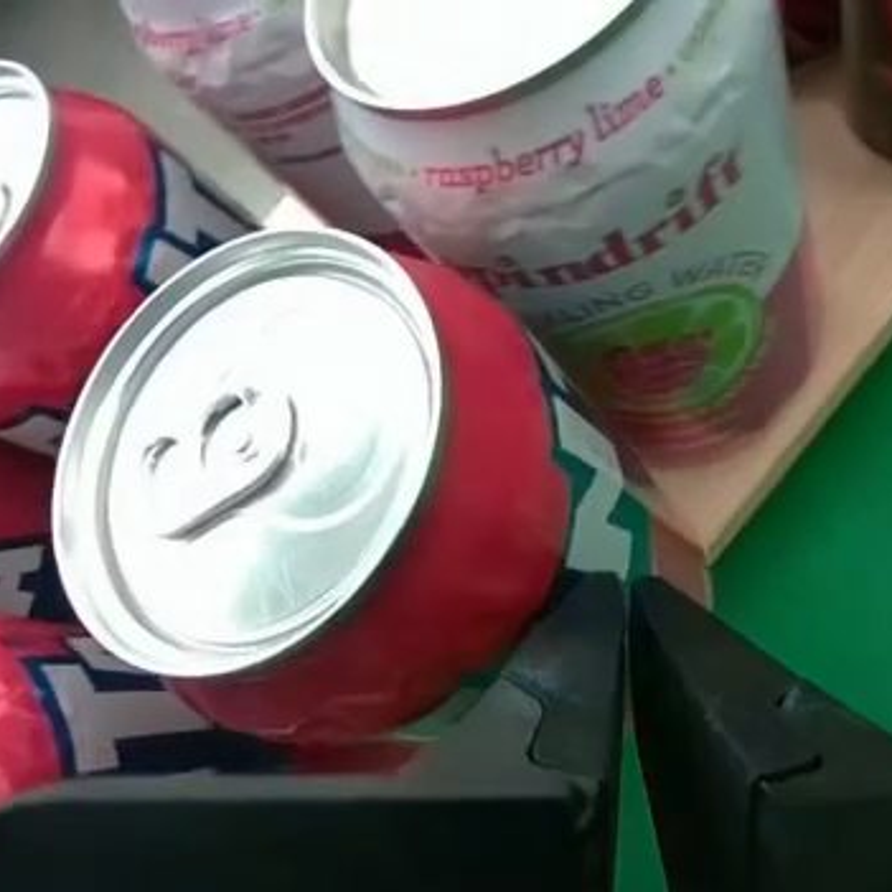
Side to side, the width of the white-and-red can at (341, 486) is about 5.8 cm.
Measured from the camera, the white-and-red can at (341, 486) is 8.7 cm away.
